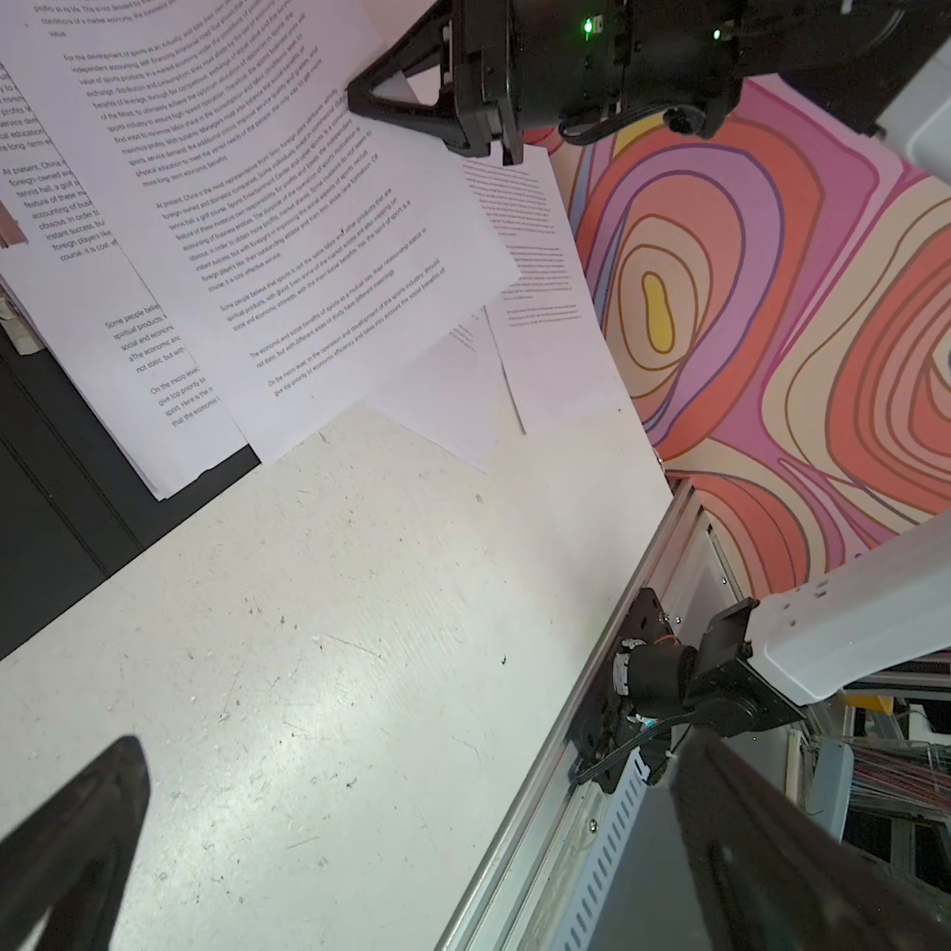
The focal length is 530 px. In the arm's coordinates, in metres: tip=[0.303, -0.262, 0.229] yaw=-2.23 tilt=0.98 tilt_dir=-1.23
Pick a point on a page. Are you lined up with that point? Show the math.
Page: pixel (299, 226)
Going straight down, the gripper lands at: (116, 698)
Gap right in the picture ≈ 0.073 m
Gap up in the picture ≈ 0.291 m
Picture right, in the arm's axes = (cos(yaw), sin(yaw)) = (cos(-2.23), sin(-2.23)) = (-0.612, -0.790)
Picture up, in the arm's axes = (-sin(yaw), cos(yaw)) = (0.790, -0.612)
Move = gap right × picture right + gap up × picture up = 0.073 × (-0.612, -0.790) + 0.291 × (0.790, -0.612) = (0.185, -0.236) m
Goal = tip + move = (0.303, -0.262) + (0.185, -0.236) = (0.488, -0.498) m
Distance to move = √(0.185² + (-0.236)²) = 0.300 m
Lined up (within 0.02 m)? 0.300 ≥ 0.02, so no
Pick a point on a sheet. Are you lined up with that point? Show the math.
Sheet: pixel (437, 398)
Going straight down, the gripper lands at: (116, 698)
Gap right in the picture ≈ 0.206 m
Gap up in the picture ≈ 0.204 m
Picture right, in the arm's axes = (cos(yaw), sin(yaw)) = (cos(-2.23), sin(-2.23)) = (-0.612, -0.790)
Picture up, in the arm's axes = (-sin(yaw), cos(yaw)) = (0.790, -0.612)
Move = gap right × picture right + gap up × picture up = 0.206 × (-0.612, -0.790) + 0.204 × (0.790, -0.612) = (0.035, -0.288) m
Goal = tip + move = (0.303, -0.262) + (0.035, -0.288) = (0.338, -0.550) m
Distance to move = √(0.035² + (-0.288)²) = 0.290 m
Lined up (within 0.02 m)? 0.290 ≥ 0.02, so no
